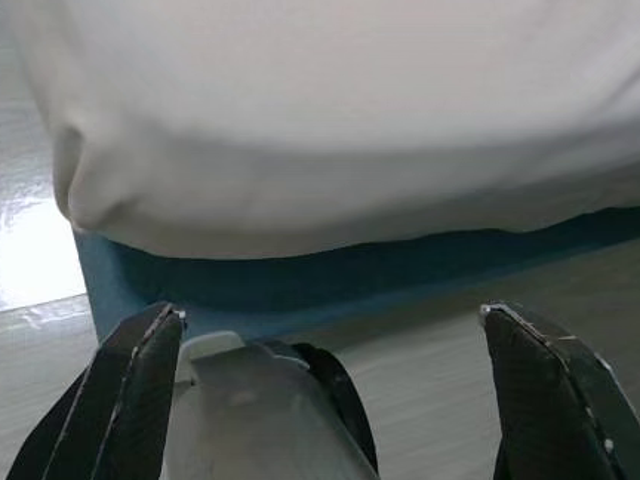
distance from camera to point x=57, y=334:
48.9 centimetres.
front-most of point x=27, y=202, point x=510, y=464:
Point x=510, y=464.
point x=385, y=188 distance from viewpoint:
23.4 centimetres.
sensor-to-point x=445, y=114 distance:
22.6 centimetres.
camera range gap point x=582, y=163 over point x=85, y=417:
18.5 centimetres.
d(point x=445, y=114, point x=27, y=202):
40.9 centimetres.
